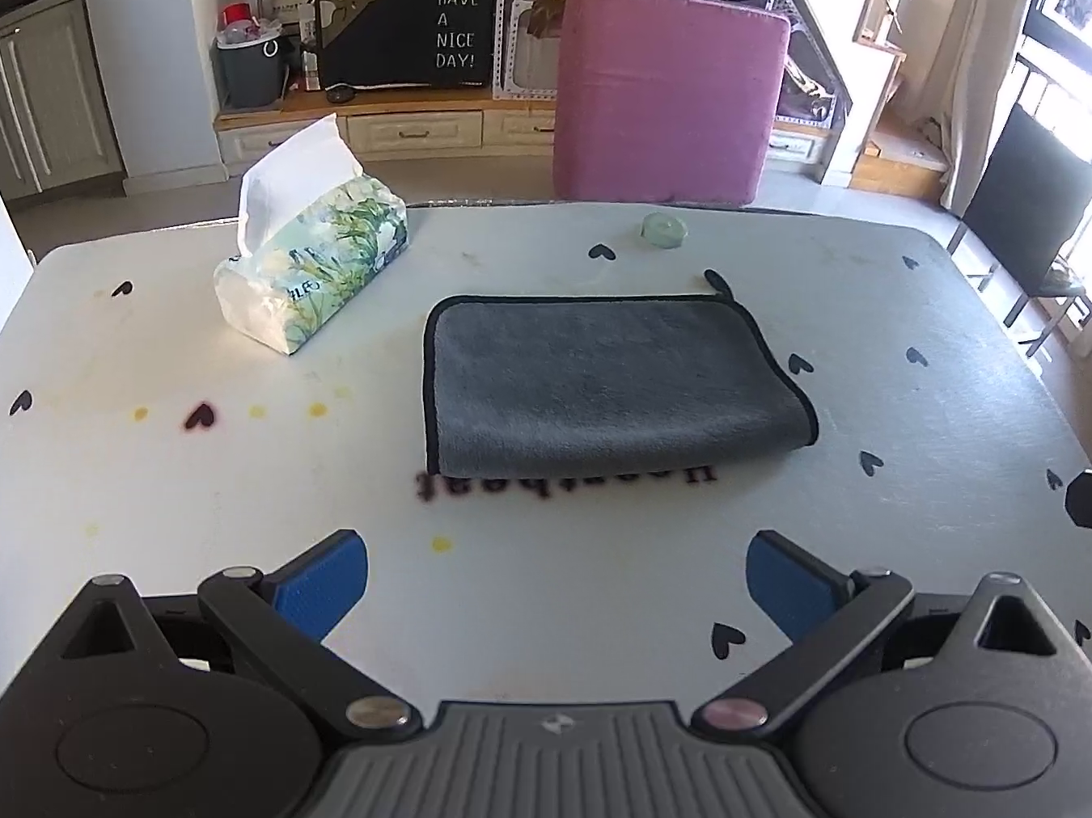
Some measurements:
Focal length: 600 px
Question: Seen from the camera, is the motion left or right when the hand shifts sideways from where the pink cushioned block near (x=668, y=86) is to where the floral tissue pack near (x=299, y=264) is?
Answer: left

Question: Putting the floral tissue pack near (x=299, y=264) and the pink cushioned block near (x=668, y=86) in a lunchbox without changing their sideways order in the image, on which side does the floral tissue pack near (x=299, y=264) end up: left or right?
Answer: left

